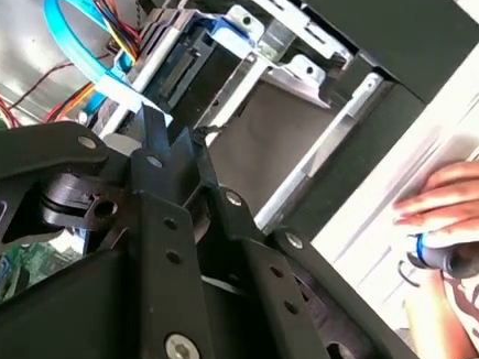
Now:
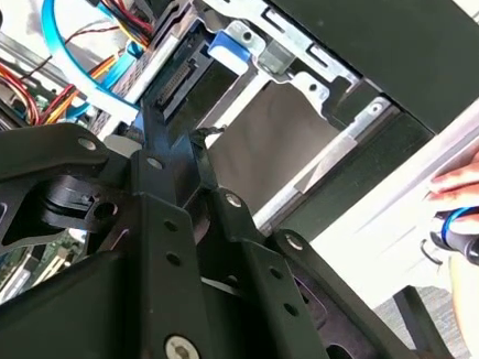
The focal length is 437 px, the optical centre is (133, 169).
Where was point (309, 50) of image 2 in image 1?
[307, 27]
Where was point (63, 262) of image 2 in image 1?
hidden
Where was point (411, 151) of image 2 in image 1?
[408, 123]
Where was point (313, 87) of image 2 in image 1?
[309, 70]
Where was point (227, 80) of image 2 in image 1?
[228, 68]
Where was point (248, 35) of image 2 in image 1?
[247, 20]
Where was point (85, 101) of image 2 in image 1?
hidden
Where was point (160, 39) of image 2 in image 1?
[154, 42]
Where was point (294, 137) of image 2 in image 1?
[283, 142]
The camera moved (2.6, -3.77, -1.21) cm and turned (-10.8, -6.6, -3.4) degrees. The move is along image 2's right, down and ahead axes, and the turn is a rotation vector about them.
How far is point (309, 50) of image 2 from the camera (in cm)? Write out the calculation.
Match in image 1: (307, 27)
Lens distortion: small
Corrected for the turn = (307, 27) rotated by (10.8, 6.6, 3.4) degrees = (399, -69)
Parallax in y = -69 − 50 = -119 px
Pixels from centre = -69 − 169 = -238 px
Depth = (focal length × move down − pixels from centre × move ahead) / parallax = (437 × (-3.77) − (-238) × (-1.21)) / (-119) = (-1647.49 − 287.98) / (-119) = -1935.47 / (-119) = 16.3 cm
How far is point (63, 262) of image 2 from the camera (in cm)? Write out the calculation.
Match in image 1: hidden, so can't triangulate
Estimated depth ≈ 41.1 cm
